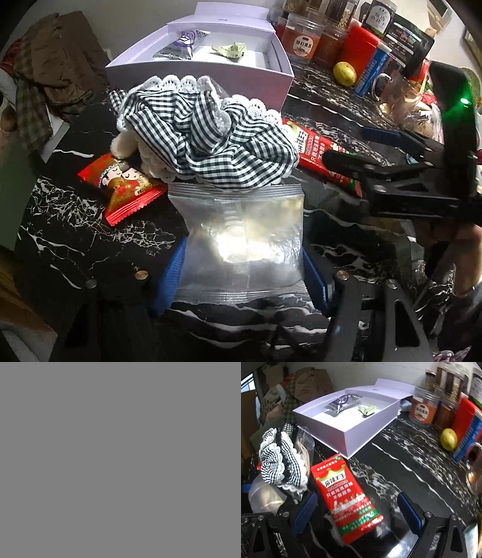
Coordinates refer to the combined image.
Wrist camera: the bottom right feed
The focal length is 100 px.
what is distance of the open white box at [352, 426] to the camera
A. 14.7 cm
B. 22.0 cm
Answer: A.
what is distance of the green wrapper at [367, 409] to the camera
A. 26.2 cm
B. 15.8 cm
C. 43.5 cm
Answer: A.
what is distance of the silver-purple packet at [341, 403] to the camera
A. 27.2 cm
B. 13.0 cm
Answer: A.
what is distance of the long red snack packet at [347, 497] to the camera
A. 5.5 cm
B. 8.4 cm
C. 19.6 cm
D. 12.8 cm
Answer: D.
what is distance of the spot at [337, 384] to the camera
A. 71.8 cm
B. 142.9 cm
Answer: A.
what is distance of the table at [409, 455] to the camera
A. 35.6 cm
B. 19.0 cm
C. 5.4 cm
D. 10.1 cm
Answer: B.
